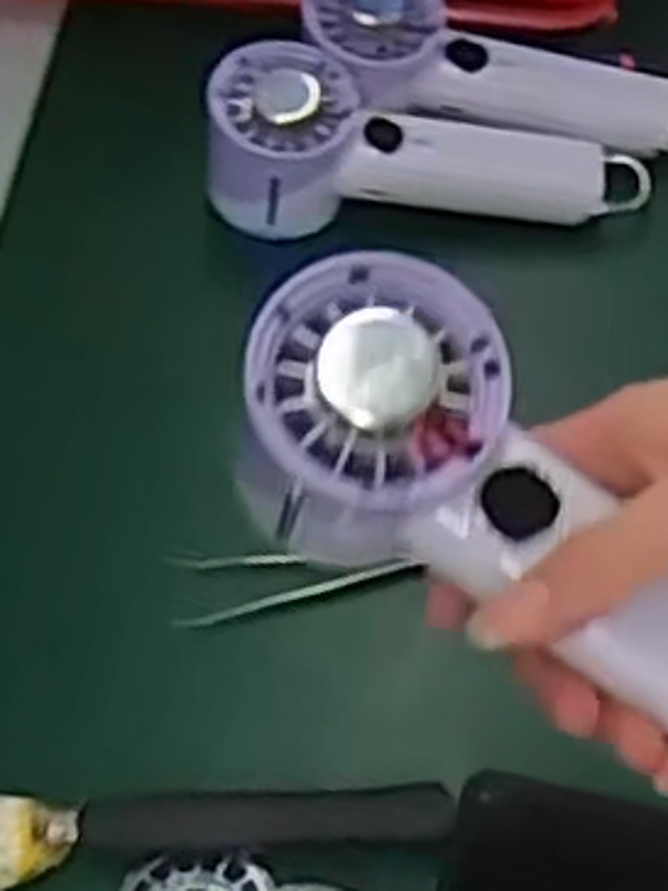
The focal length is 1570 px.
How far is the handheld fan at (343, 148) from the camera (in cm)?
70.0
